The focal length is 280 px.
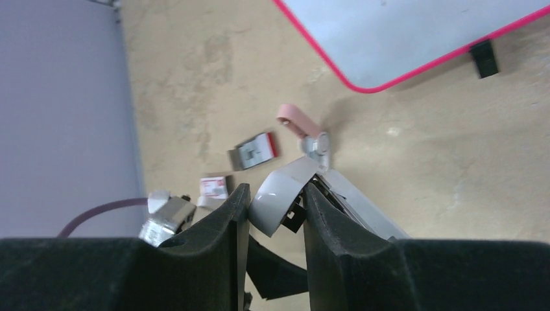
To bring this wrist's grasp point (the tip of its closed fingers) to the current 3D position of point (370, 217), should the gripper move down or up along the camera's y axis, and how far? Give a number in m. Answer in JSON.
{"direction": "down", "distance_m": 0.019}

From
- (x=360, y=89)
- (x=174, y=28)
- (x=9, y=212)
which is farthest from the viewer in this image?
(x=9, y=212)

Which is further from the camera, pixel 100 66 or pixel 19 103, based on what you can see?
pixel 100 66

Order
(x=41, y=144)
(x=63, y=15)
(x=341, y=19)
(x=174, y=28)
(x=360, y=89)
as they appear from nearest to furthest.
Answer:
1. (x=341, y=19)
2. (x=360, y=89)
3. (x=174, y=28)
4. (x=41, y=144)
5. (x=63, y=15)

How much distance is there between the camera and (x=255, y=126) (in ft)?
1.336

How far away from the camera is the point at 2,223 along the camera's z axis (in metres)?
0.571

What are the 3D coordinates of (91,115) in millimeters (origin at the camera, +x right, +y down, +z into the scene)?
(-477, -114, 703)

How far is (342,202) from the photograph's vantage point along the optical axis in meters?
0.165

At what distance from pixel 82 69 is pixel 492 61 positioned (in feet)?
2.726

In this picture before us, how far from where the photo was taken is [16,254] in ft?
0.109

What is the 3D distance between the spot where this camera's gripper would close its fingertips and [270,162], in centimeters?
24.7

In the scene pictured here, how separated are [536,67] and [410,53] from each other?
0.089m

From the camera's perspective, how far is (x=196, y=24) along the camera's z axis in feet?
1.563

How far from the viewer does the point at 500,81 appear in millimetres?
218

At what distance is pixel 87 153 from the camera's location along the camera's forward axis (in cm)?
69.0

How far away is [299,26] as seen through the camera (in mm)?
218

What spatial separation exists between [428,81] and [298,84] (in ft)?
0.486

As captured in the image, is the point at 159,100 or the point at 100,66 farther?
the point at 100,66

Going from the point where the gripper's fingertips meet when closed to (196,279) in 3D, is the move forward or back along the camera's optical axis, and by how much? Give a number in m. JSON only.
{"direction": "back", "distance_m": 0.098}

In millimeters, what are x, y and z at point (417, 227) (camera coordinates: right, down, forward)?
(133, 66, 273)

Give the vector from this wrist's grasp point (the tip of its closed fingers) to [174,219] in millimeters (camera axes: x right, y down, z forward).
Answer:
(-83, 32, 75)

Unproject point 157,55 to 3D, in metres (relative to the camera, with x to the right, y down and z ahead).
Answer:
(-0.252, -0.216, 0.576)

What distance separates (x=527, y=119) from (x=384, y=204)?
13.7 centimetres

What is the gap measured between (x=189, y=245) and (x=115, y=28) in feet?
2.936

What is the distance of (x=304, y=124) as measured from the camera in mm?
291

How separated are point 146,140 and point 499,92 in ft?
2.140

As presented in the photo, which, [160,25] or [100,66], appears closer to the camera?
[160,25]
